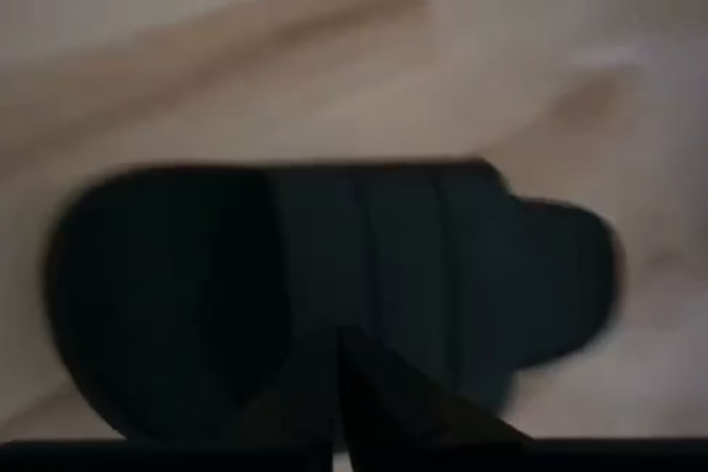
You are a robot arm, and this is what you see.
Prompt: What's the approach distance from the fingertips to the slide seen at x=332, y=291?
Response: ~3.8 cm

